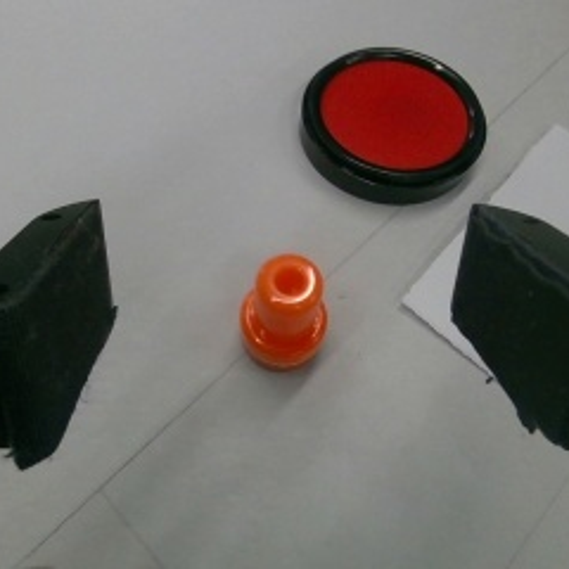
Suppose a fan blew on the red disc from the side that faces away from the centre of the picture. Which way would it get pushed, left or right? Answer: left
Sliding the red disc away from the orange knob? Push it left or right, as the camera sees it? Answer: right
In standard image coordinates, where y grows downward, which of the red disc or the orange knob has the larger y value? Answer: the orange knob
